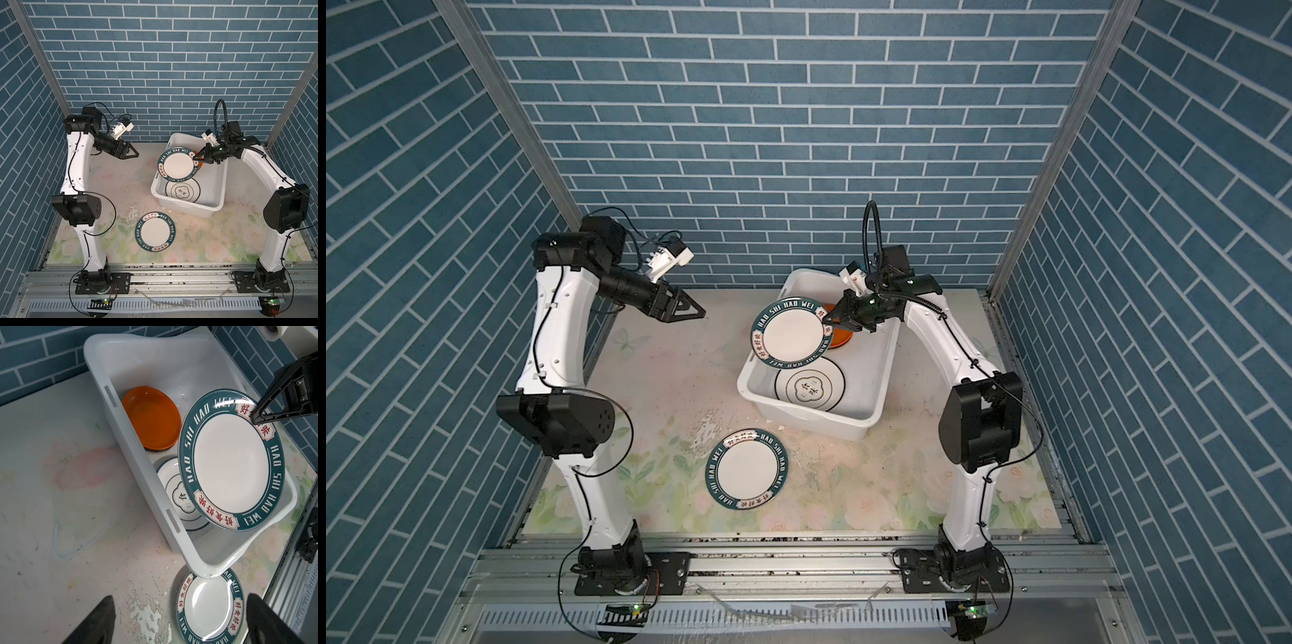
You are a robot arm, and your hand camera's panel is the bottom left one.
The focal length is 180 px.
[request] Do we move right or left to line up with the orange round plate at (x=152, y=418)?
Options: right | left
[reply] left
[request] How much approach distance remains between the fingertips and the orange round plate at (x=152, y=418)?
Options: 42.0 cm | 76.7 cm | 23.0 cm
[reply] 42.0 cm
